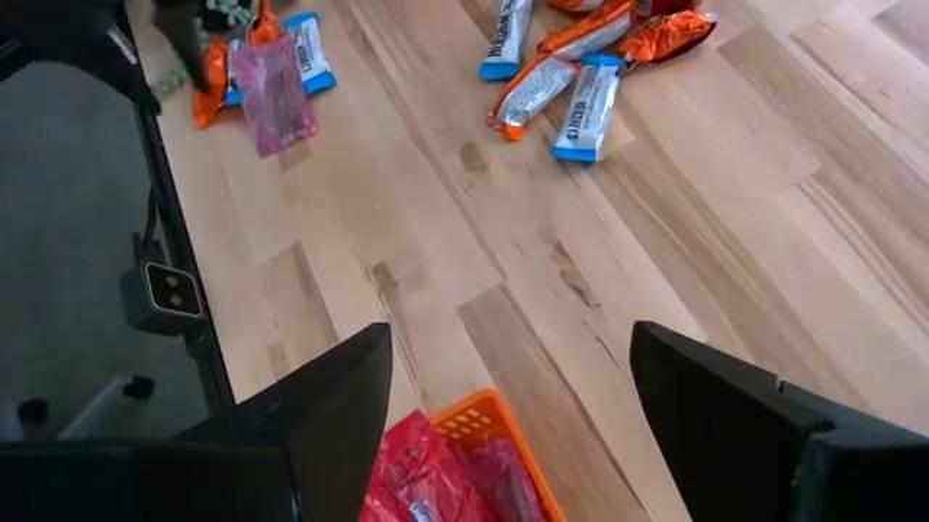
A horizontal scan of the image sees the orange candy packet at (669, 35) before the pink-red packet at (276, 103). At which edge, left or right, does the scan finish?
left
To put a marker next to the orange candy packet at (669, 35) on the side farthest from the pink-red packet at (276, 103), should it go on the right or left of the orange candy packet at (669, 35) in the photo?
right
